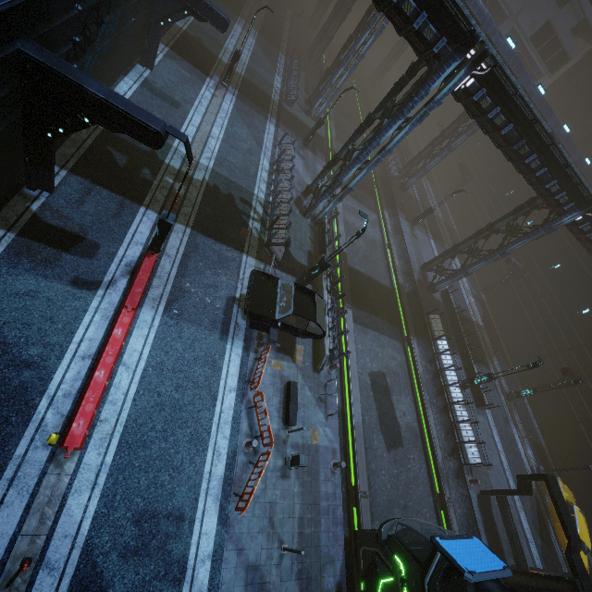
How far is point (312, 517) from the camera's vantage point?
11188mm

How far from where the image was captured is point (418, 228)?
108ft

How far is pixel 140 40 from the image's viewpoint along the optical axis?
663 inches

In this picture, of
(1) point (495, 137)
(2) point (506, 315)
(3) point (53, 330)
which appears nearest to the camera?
(3) point (53, 330)

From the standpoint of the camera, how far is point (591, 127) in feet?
149

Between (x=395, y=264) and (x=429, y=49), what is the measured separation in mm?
15841

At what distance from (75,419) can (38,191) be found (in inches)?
333

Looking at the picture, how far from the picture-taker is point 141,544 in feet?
26.6

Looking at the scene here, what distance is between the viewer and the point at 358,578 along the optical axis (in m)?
11.1

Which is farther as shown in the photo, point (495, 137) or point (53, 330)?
point (495, 137)

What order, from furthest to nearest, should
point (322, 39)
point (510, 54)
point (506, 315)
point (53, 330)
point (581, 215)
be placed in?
1. point (322, 39)
2. point (506, 315)
3. point (510, 54)
4. point (581, 215)
5. point (53, 330)

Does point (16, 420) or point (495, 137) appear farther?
point (495, 137)

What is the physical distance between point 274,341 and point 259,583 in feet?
27.2

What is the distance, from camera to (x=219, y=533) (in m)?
9.27

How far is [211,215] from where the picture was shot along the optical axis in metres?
15.4

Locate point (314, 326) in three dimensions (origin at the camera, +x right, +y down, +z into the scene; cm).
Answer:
(81, 134, 1323)

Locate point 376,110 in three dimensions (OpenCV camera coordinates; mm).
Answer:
(4678, -10720, 17109)

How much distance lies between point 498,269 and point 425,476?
92.0 ft

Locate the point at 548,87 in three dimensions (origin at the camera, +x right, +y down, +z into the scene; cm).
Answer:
(4698, -3874, 5497)

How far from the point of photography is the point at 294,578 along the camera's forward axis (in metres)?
9.90

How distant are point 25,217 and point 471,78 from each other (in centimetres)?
1952

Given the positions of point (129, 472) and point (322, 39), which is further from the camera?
point (322, 39)

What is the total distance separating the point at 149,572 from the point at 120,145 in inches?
644
